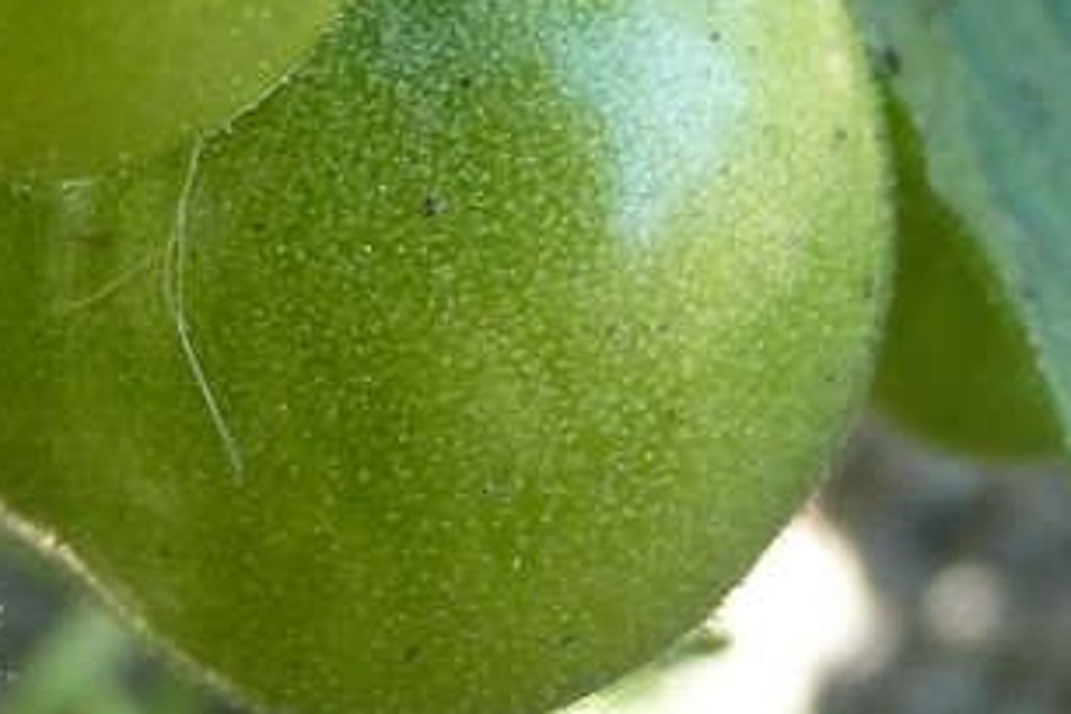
From where the camera stands, is the green leaf at (1030, 40) or the green tomato at (449, 309) closer?
Answer:
Comparing the green leaf at (1030, 40) and the green tomato at (449, 309), the smaller distance from the camera belongs to the green tomato.
Tell me the distance from the camera to point (201, 372). [centimetres]
Answer:
Point (201, 372) sits 16.5 cm from the camera.
What's the difference between how far point (267, 631) is and how far point (82, 106) is from the camera? [centimetres]
Answer:
The camera's distance to point (267, 631) is greater than its distance to point (82, 106) by 3.8 cm.
From where this photo was taken, how far away is point (397, 145)? [centimetres]
Answer:
Relative to the camera, point (397, 145) sits at a depth of 16.4 cm.
Not the pixel distance, the real one: how far is point (201, 372) from the green tomato at (449, 309)? [centimetres]
Answer:
In the real scene, point (201, 372) and the green tomato at (449, 309) are separated by 1.0 cm, point to point.
Estimate the true distance between the green leaf at (1030, 40) and point (397, 145). [centimetres]
Answer:
Between the green leaf at (1030, 40) and point (397, 145), the distance is 5.9 cm.
Roughly how far is point (267, 631) from point (82, 106) in the actual scene? [centimetres]
Answer:
Point (267, 631) and point (82, 106) are 4.3 cm apart.
